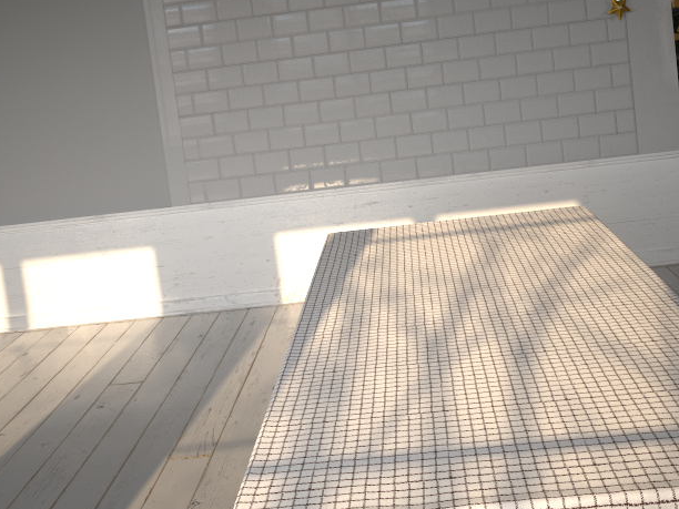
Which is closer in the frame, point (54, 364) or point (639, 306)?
point (639, 306)

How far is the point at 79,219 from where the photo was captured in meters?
5.37

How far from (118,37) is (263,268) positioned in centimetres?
148

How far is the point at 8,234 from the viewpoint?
17.8 feet

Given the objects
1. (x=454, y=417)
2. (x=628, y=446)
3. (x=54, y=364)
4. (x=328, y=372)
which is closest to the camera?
(x=628, y=446)

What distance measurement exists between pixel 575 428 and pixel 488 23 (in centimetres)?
381

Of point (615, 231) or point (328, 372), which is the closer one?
point (328, 372)

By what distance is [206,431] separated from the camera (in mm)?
3766

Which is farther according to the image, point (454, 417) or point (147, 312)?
point (147, 312)

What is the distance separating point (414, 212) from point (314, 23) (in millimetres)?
1135

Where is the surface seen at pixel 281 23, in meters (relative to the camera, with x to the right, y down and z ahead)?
(-0.31, -1.21, 5.06)

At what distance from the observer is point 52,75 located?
5224mm

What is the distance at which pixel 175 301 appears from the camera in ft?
17.9

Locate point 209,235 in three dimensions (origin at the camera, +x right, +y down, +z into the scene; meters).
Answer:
(-0.71, -0.10, 5.37)

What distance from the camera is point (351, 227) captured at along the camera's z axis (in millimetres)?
5307

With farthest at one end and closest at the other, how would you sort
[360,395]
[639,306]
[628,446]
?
[639,306], [360,395], [628,446]

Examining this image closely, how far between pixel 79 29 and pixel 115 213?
40.0 inches

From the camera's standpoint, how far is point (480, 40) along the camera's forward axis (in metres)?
5.01

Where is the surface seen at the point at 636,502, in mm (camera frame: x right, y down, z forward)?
(368, 305, 1274)

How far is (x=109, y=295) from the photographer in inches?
216

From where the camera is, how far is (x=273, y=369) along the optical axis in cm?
436

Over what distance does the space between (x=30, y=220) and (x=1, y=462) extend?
200cm

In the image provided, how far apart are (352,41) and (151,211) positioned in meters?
1.42
